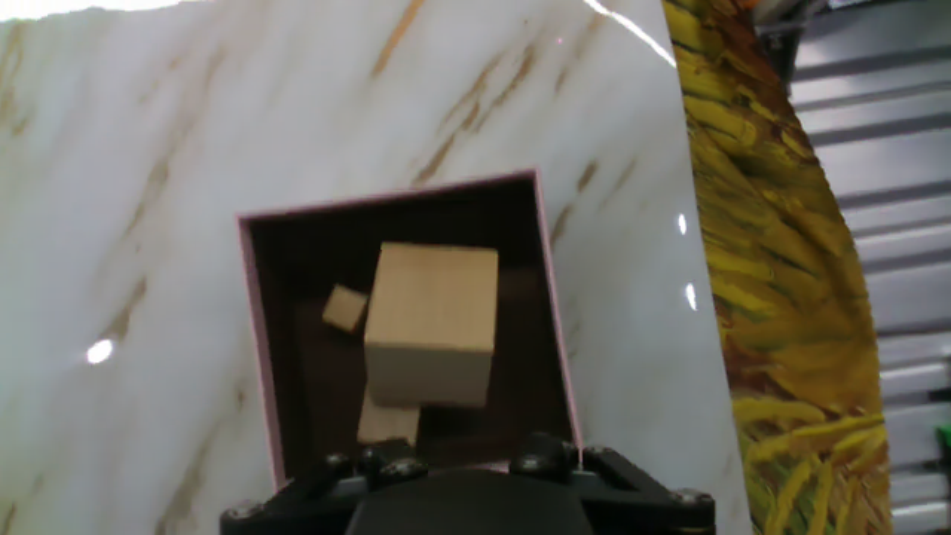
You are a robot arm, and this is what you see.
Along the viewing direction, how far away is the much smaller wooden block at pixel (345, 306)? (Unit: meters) 0.363 m.
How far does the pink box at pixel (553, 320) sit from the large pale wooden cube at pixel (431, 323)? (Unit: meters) 0.064 m.
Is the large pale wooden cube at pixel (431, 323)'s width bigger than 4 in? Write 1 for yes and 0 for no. 0
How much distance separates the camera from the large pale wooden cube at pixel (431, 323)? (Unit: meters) 0.310 m.
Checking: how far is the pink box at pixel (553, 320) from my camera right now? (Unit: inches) 13.2 in.
